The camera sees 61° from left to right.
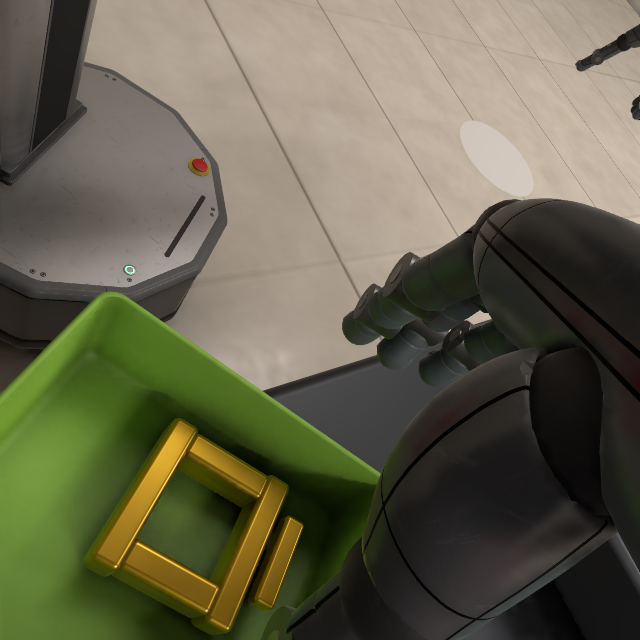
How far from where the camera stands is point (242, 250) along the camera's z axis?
1.46 m

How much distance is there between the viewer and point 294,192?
167.3 cm

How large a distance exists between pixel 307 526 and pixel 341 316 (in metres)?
1.15

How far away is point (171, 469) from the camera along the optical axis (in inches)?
13.05

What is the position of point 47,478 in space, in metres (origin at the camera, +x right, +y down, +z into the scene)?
(-0.161, 0.093, 0.323)

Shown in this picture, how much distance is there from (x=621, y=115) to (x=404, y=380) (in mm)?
4066

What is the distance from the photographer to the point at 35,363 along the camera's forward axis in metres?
0.28

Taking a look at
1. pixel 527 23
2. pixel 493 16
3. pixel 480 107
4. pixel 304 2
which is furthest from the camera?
pixel 527 23

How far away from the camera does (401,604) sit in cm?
10.0

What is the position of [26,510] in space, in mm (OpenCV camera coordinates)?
(-166, 108, 310)

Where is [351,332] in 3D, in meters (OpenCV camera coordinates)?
(0.013, 0.005, 0.233)

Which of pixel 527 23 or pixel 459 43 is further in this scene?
pixel 527 23

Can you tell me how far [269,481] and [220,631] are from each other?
8.9 cm

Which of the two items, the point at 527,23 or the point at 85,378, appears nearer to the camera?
the point at 85,378

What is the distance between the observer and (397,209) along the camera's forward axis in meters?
1.90

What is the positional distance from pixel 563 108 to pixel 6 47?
3.24m

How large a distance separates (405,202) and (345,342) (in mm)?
706

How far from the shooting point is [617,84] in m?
4.07

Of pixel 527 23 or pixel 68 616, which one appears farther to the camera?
pixel 527 23

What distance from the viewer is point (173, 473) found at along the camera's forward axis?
33.2cm

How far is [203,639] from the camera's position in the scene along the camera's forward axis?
32.3cm

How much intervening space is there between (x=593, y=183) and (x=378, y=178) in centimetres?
159.9

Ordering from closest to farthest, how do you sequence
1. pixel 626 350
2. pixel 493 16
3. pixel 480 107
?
1. pixel 626 350
2. pixel 480 107
3. pixel 493 16
